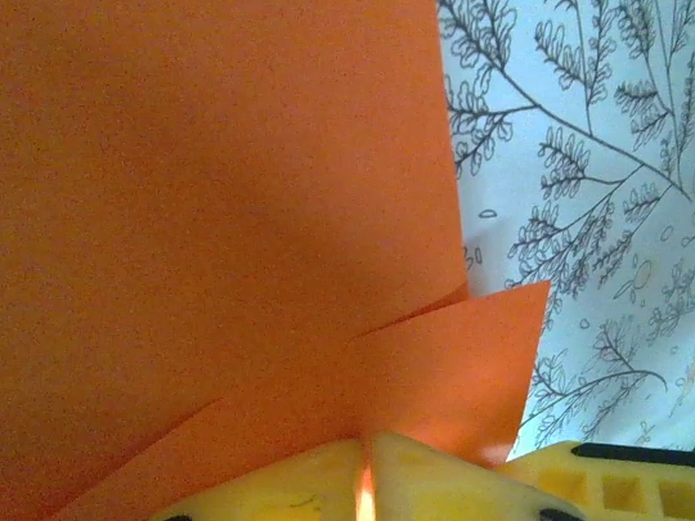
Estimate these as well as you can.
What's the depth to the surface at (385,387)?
0.086 meters.
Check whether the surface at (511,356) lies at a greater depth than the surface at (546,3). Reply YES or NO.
YES.
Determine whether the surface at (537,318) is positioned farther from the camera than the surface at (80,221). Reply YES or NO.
YES.
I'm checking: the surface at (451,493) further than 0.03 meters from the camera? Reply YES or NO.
YES.
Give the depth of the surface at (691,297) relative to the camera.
0.172 meters.
